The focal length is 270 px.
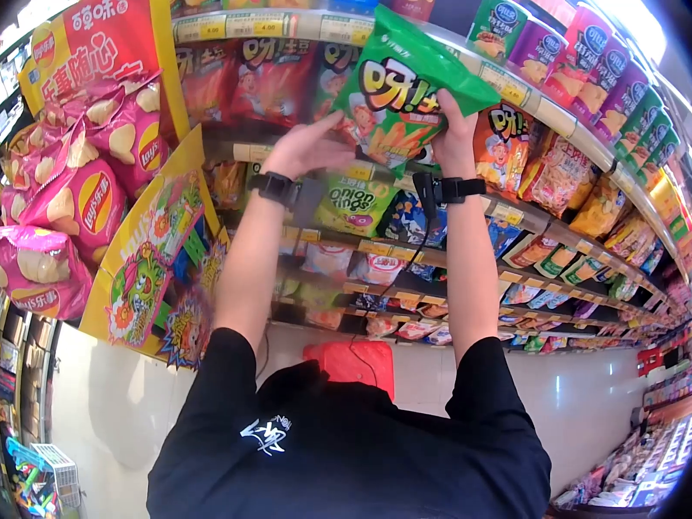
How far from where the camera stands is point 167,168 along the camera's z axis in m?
0.292

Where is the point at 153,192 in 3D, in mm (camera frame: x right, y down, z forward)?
(-253, -91, 277)

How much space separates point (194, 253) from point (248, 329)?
0.238 meters

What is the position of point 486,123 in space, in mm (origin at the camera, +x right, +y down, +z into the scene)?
(271, -259, 409)

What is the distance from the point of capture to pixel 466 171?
315 mm

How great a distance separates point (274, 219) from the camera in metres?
0.331

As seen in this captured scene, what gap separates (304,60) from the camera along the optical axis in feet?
1.197

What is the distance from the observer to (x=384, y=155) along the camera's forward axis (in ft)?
1.197

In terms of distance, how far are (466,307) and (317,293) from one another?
775mm

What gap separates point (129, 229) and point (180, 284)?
226mm

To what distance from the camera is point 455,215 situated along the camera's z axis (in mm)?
340

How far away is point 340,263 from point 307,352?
0.785 metres

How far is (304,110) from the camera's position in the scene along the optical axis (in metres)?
0.428

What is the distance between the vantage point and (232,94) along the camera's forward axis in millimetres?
393

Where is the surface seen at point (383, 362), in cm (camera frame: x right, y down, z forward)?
(15.1, 39.9, 97.5)

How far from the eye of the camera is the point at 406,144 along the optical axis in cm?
33.2

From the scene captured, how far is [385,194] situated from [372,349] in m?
0.682
